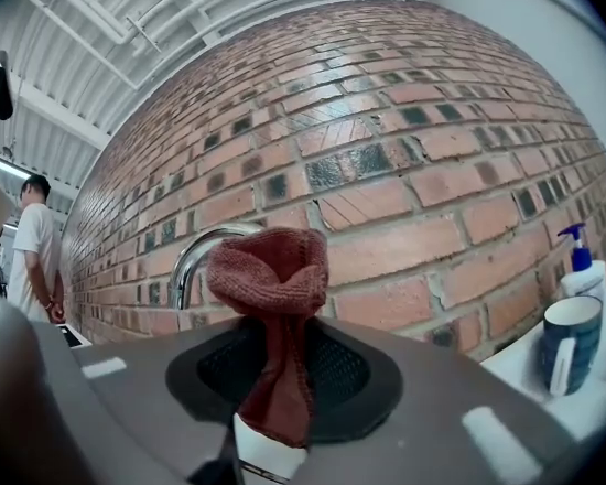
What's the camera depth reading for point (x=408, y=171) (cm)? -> 19.4cm
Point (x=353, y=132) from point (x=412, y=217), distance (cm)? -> 15.4cm
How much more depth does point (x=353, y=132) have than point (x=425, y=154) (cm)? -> 3.2cm
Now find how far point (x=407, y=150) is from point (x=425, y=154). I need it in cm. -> 2.8cm
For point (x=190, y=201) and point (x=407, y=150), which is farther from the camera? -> Point (x=190, y=201)
